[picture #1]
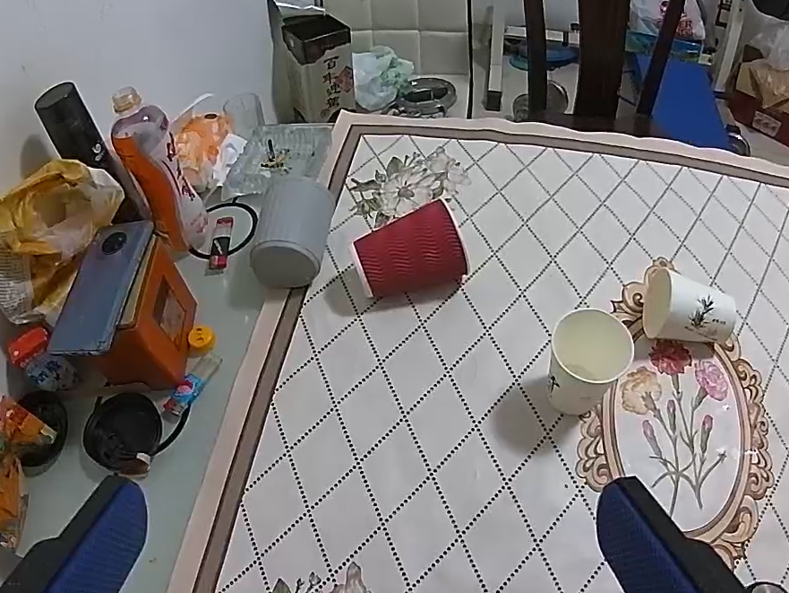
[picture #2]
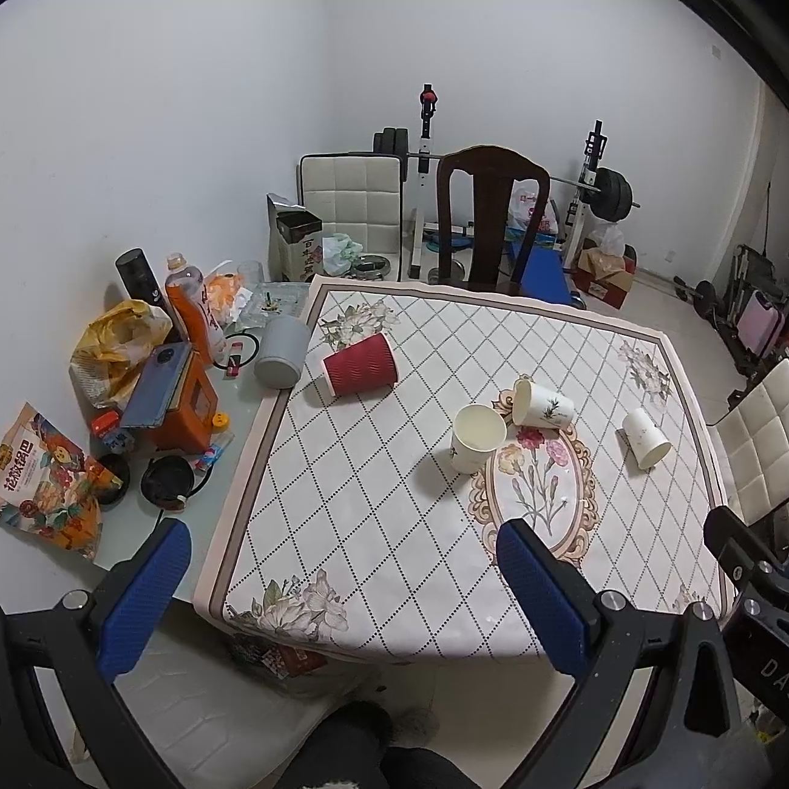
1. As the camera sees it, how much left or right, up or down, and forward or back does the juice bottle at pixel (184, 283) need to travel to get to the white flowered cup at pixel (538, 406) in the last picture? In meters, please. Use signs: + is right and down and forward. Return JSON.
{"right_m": 0.564, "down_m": 0.206, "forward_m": -0.039}
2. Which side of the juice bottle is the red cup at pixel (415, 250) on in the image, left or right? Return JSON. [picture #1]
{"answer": "right"}
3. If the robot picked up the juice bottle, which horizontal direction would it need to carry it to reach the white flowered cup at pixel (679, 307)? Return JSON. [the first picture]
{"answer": "right"}
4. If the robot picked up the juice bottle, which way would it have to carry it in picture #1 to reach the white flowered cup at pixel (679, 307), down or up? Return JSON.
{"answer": "down"}
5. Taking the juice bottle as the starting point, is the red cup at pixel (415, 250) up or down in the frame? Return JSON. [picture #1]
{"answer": "down"}
